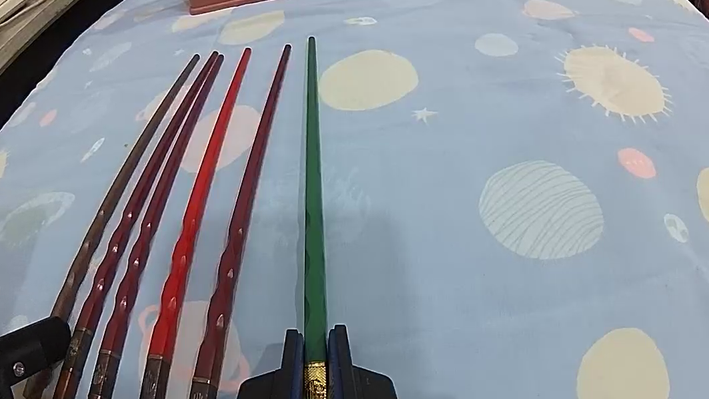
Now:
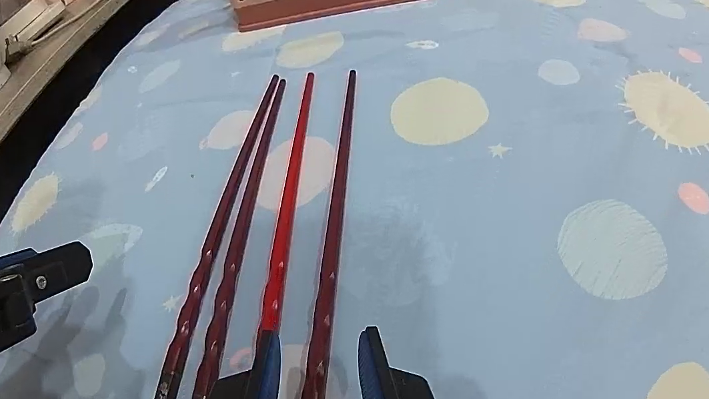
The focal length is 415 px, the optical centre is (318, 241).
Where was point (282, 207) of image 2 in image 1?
[201, 169]
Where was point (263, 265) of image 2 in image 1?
[177, 223]
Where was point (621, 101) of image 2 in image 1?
[561, 71]
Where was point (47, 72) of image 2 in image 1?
[6, 52]
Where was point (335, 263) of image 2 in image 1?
[246, 221]
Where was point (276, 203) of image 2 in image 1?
[196, 166]
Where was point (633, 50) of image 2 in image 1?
[579, 28]
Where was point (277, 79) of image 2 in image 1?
[216, 54]
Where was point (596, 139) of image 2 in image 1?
[530, 105]
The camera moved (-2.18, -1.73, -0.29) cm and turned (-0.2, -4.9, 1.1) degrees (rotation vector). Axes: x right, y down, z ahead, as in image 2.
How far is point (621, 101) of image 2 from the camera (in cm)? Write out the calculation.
Same point in image 1: (561, 71)
Lens distortion: too large to triangulate
Estimated depth ~ 16.9 cm
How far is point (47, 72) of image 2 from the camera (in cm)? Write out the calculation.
Same point in image 1: (6, 52)
Lens distortion: too large to triangulate
Estimated depth ~ 33.6 cm
